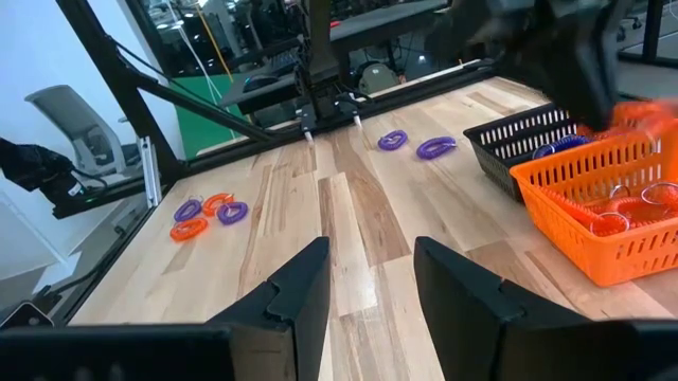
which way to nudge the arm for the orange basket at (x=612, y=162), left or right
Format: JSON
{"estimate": "right"}
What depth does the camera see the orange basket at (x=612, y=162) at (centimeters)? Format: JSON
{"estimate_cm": 30.5}
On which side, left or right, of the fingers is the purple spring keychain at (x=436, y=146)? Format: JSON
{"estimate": "right"}
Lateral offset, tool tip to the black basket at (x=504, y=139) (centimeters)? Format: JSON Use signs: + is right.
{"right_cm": 17.7}
